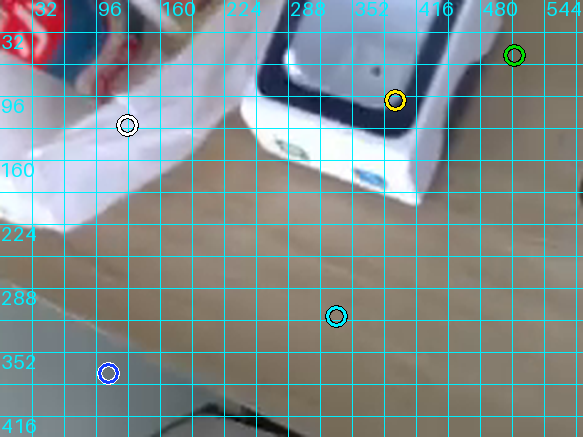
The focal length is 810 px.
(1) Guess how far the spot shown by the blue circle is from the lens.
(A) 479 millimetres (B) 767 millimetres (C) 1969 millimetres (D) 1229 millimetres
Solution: D
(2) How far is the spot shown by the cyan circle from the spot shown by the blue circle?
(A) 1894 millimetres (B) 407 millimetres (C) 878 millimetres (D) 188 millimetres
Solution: C
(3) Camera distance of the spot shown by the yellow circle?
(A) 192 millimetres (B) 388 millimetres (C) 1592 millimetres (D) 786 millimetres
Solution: B
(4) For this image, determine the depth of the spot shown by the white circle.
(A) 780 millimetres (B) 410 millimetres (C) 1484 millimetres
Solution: B
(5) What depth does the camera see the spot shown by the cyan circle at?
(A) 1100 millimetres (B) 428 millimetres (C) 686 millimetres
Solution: B
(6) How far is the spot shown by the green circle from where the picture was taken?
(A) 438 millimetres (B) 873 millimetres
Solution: A
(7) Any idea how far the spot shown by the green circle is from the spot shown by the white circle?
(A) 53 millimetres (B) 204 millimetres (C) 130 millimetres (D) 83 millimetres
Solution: B
